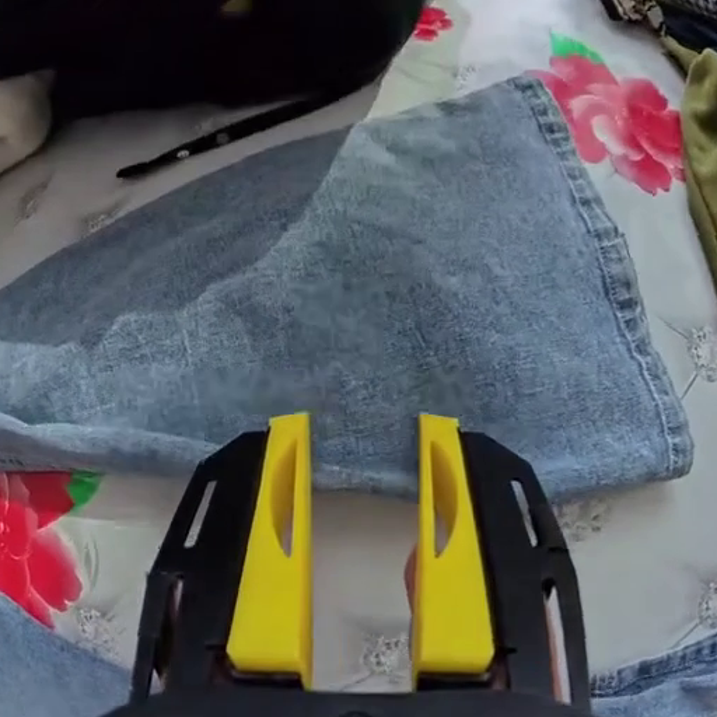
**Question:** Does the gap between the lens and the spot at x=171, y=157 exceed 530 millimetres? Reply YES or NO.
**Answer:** NO.

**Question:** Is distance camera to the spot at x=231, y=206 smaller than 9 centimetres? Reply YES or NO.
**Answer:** NO.

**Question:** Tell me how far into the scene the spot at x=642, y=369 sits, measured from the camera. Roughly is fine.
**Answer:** 16 centimetres.

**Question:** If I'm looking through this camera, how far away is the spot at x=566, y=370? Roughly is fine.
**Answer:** 16 centimetres.

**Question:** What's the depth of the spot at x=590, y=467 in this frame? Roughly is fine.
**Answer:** 14 centimetres.

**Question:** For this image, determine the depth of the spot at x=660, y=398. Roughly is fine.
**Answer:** 15 centimetres.

